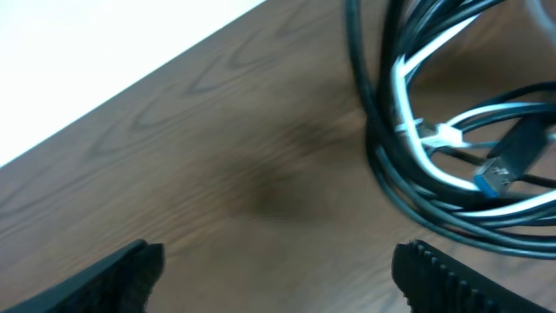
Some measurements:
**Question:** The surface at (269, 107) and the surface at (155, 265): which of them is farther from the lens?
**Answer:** The surface at (269, 107).

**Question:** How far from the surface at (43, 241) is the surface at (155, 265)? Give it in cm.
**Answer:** 48.2 centimeters.

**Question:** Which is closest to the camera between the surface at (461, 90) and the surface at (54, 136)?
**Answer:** The surface at (461, 90).

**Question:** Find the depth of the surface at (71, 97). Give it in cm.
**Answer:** 49.7 centimeters.

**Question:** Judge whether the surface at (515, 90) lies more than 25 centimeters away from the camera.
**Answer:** Yes.

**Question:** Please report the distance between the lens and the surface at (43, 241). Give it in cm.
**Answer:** 43.3 centimeters.

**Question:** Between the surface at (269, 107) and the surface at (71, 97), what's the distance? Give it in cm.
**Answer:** 35.8 centimeters.

